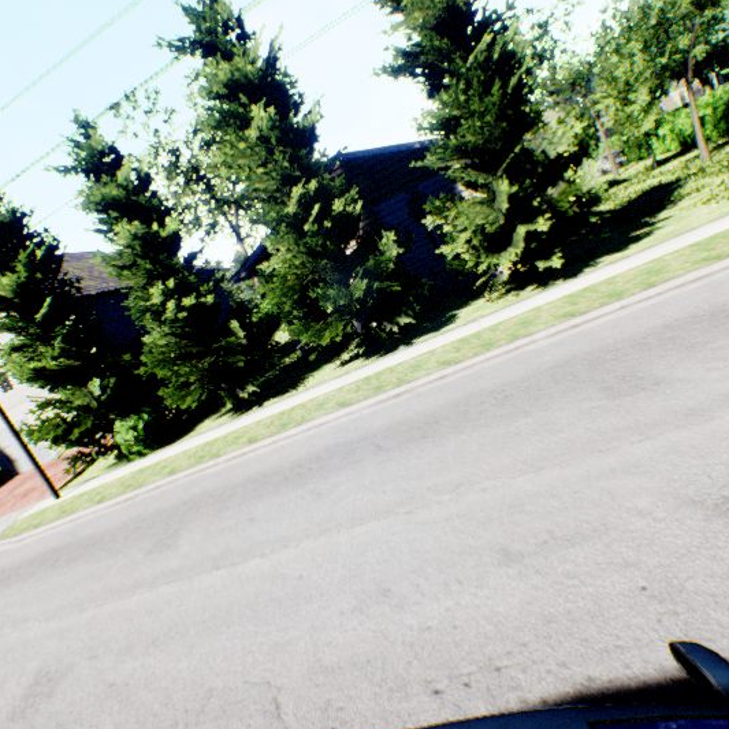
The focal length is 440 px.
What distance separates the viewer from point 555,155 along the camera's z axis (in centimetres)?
1117

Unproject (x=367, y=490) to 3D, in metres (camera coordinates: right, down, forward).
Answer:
(0.03, 1.82, 6.47)

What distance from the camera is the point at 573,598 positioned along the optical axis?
3531 millimetres

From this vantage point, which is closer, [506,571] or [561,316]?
[506,571]

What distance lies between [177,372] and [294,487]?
7974mm

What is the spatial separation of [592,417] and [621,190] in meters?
23.4

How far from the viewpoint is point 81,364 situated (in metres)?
15.6

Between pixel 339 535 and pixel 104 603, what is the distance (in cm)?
422

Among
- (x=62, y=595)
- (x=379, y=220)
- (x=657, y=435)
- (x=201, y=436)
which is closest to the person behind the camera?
(x=657, y=435)

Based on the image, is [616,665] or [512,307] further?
[512,307]

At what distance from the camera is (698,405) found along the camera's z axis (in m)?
4.95

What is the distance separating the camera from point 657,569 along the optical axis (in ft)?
11.3

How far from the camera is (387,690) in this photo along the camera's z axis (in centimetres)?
351

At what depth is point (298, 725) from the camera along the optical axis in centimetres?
356

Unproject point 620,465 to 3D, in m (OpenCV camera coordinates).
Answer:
(2.61, 1.02, 4.63)

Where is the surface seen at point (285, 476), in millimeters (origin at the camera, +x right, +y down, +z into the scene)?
(-1516, 2105, 8341)

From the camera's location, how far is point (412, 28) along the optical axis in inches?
446

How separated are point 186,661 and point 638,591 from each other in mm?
4477

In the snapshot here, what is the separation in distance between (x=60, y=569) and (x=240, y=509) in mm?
4655

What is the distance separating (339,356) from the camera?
1658 cm

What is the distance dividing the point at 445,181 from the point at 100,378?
1495 cm

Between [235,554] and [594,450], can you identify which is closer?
[594,450]

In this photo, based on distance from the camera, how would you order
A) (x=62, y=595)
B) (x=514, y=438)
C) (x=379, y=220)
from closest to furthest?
(x=514, y=438) < (x=62, y=595) < (x=379, y=220)
